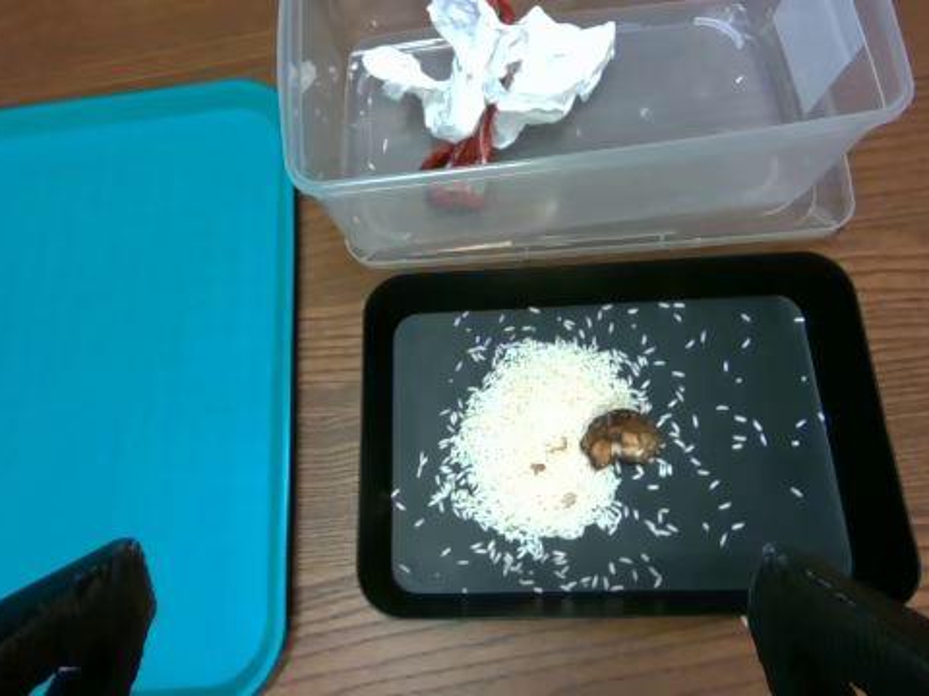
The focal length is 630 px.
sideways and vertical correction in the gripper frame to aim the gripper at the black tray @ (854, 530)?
Go 8.5 inches right and 6.2 inches down.

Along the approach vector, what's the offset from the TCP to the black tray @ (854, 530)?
Looks like 7.5 inches.

